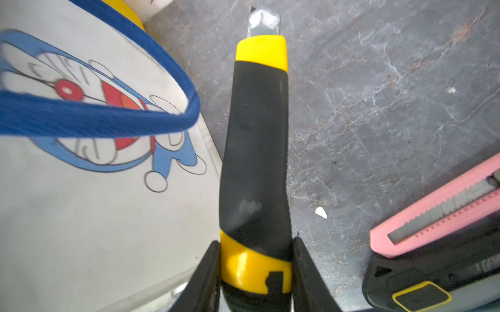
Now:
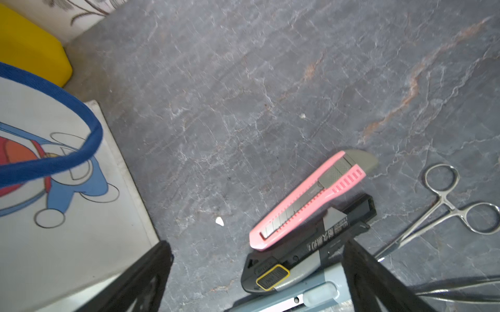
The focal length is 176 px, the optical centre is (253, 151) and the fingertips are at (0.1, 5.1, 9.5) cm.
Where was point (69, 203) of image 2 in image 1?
[169, 169]
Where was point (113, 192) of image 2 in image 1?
[201, 165]
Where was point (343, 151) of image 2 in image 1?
out of view
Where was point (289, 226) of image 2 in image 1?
[437, 232]
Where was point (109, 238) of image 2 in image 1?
[203, 213]
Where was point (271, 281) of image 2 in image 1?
[421, 302]
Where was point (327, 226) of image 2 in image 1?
out of view
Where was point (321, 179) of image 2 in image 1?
[496, 175]
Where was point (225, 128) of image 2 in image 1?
[328, 104]
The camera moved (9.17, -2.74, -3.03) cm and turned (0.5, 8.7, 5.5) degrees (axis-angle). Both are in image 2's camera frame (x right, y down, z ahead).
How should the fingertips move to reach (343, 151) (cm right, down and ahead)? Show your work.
Match in image 1: out of view, so can't triangulate
Depth by eye: about 19.0 cm
Right of the camera = (x - centre x) * depth / focal length = (343 - 253) * 19.0 / 176 = 9.7 cm
Down from the camera = (y - centre y) * depth / focal length = (151 - 151) * 19.0 / 176 = 0.0 cm
Offset = (right, down, depth) - fingertips = (9.7, 0.0, 19.0) - (0.1, 5.1, 9.5) = (9.6, -5.1, 9.5) cm
Between the fingers? no
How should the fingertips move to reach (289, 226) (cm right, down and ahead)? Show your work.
Match in image 1: (437, 232)
Lens distortion: small
Without the rotation = (437, 232) rotated by (-0.5, -8.7, -5.5) degrees = (395, 209)
Shift in x = 395 - 289 = 106 px
Pixels from centre = 395 - 253 = 142 px
Depth = (focal length * move right - pixels from centre * move ahead) / shift = (176 * 9.17 - 142 * (-3.03)) / 106 = (1613.92 - (-430.26)) / 106 = 2044.18 / 106 = 19.3 cm
Right of the camera: about 3.9 cm
Down from the camera: about 7.6 cm
Offset = (right, down, depth) - fingertips = (3.9, 7.6, 19.3) - (0.1, 5.1, 9.5) = (3.8, 2.5, 9.8) cm
Between the fingers? no
